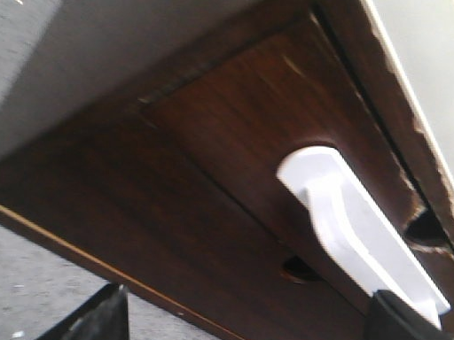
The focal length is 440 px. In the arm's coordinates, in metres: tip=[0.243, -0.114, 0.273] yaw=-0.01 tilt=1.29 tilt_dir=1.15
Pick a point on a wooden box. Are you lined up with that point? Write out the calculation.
Wooden box: at (145, 212)
Going straight down, the gripper lands: left of the picture
Error right in the picture: about 0.028 m
Error up in the picture: about 0.092 m
Picture right, in the arm's axes = (cos(yaw), sin(yaw)) = (cos(-0.01), sin(-0.01)) = (1.000, -0.010)
Picture up, in the arm's axes = (-sin(yaw), cos(yaw)) = (0.010, 1.000)
Move = error right * picture right + error up * picture up = 0.028 * (1.000, -0.010) + 0.092 * (0.010, 1.000) = (0.029, 0.092) m
Goal = tip + move = (0.243, -0.114) + (0.029, 0.092) = (0.272, -0.022) m
Length of the move = sqrt(0.029^2 + 0.092^2) = 0.096 m
Lined up (within 0.02 m)? 0.096 >= 0.02, so no
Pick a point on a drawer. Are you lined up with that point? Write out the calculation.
Drawer: at (260, 150)
Going straight down, the gripper lands: left of the picture
Error right in the picture: about 0.022 m
Error up in the picture: about 0.092 m
Picture right, in the arm's axes = (cos(yaw), sin(yaw)) = (cos(-0.01), sin(-0.01)) = (1.000, -0.010)
Picture up, in the arm's axes = (-sin(yaw), cos(yaw)) = (0.010, 1.000)
Move = error right * picture right + error up * picture up = 0.022 * (1.000, -0.010) + 0.092 * (0.010, 1.000) = (0.023, 0.092) m
Goal = tip + move = (0.243, -0.114) + (0.023, 0.092) = (0.266, -0.022) m
Length of the move = sqrt(0.023^2 + 0.092^2) = 0.095 m
Lined up (within 0.02 m)? 0.095 >= 0.02, so no
